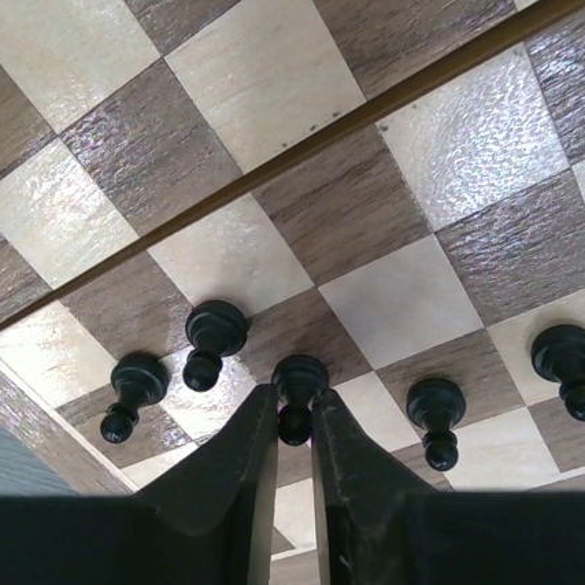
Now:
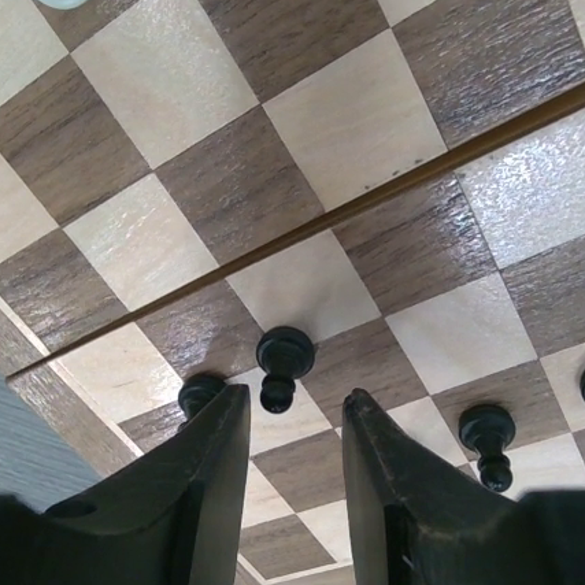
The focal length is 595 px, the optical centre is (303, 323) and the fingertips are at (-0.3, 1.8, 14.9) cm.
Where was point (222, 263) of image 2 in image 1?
[142, 234]
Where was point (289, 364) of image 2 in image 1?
[218, 340]
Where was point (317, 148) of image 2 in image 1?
[227, 104]
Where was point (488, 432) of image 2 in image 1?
[435, 407]
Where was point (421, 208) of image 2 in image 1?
[343, 167]
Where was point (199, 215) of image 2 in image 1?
[112, 182]
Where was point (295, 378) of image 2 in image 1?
[224, 355]
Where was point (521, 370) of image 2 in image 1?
[468, 341]
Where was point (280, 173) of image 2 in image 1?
[191, 133]
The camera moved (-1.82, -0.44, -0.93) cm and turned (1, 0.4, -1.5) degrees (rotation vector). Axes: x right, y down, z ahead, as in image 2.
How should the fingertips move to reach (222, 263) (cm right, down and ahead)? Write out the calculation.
Same point in image 1: (142, 234)
Lens distortion: small
Corrected for the turn = (142, 234) rotated by (-1, -0.4, 1.5) degrees = (140, 240)
Disparity in x = 140 - 222 = -82 px
Pixels from centre = 140 - 303 = -163 px
Depth = (focal length · move right - pixels from centre · move ahead) / disparity = (595 · (-1.82) - (-163) · (-0.93)) / (-82) = (-1082.9 - 151.59) / (-82) = -1234.49 / (-82) = 15.1 cm
Right of the camera = (x - centre x) · depth / focal length = (222 - 303) · 15.1 / 595 = -2.1 cm
Down from the camera = (y - centre y) · depth / focal length = (263 - 323) · 15.1 / 595 = -1.5 cm
Offset = (right, down, depth) - fingertips = (-2.1, -1.5, 15.1) - (-0.3, 1.8, 14.9) = (-1.8, -3.3, 0.2) cm
Is that point where the fingertips would close? no
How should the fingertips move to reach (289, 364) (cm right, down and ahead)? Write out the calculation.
Same point in image 1: (218, 340)
Lens distortion: small
Corrected for the turn = (218, 340) rotated by (-1, -0.4, 1.5) degrees = (213, 348)
Disparity in x = 213 - 289 = -76 px
Pixels from centre = 213 - 303 = -90 px
Depth = (focal length · move right - pixels from centre · move ahead) / disparity = (595 · (-1.82) - (-90) · (-0.93)) / (-76) = (-1082.9 - 83.7) / (-76) = -1166.6 / (-76) = 15.3 cm
Right of the camera = (x - centre x) · depth / focal length = (289 - 303) · 15.3 / 595 = -0.4 cm
Down from the camera = (y - centre y) · depth / focal length = (364 - 323) · 15.3 / 595 = 1.1 cm
Offset = (right, down, depth) - fingertips = (-0.4, 1.1, 15.3) - (-0.3, 1.8, 14.9) = (-0.1, -0.7, 0.4) cm
Is that point where the fingertips would close? maybe
